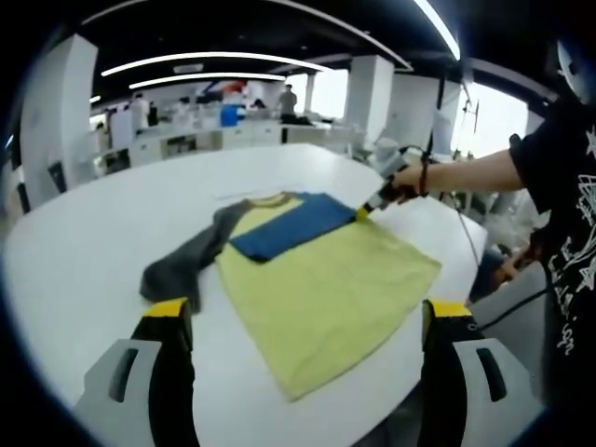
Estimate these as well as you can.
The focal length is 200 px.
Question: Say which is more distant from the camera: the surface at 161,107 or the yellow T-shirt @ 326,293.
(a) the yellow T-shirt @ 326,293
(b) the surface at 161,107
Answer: (b)

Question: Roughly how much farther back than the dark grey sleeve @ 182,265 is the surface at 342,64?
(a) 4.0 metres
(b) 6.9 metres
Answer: (a)

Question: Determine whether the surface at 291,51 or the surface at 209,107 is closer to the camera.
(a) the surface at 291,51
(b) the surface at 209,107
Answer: (b)

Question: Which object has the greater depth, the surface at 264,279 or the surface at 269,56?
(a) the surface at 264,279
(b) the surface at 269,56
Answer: (b)

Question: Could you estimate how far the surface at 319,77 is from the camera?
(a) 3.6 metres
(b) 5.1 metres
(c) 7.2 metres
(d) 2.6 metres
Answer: (b)

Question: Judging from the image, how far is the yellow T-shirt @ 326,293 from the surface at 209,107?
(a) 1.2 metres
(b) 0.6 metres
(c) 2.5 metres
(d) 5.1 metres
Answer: (c)

